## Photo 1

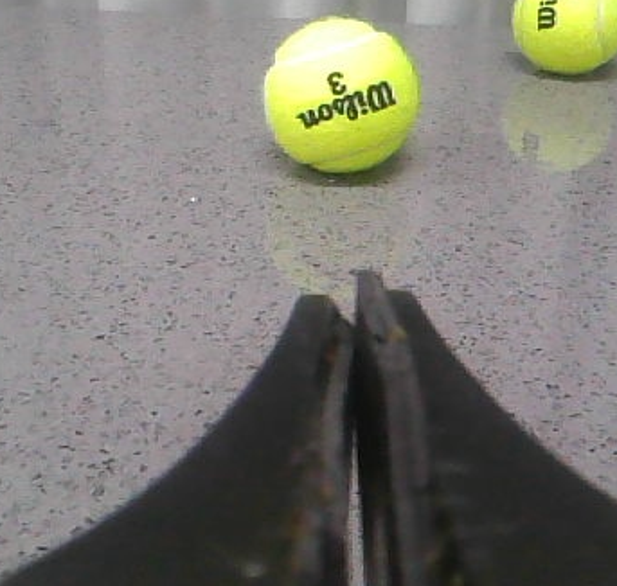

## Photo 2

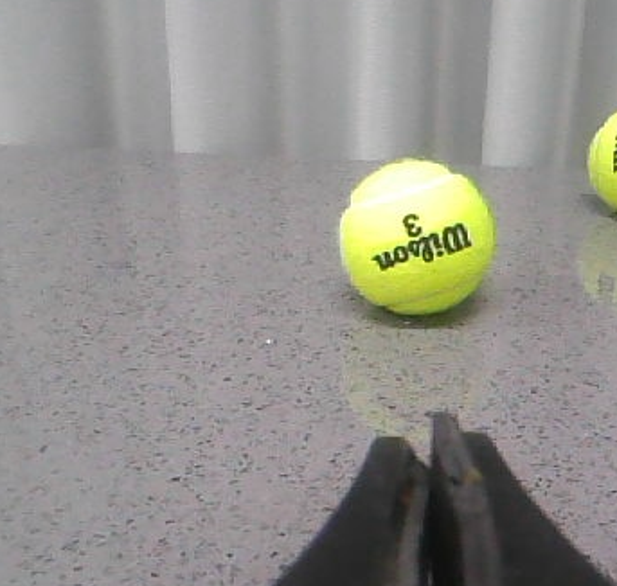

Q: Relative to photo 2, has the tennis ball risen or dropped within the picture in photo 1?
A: Risen
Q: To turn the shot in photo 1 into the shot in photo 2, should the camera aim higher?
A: Yes
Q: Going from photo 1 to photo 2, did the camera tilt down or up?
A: Up
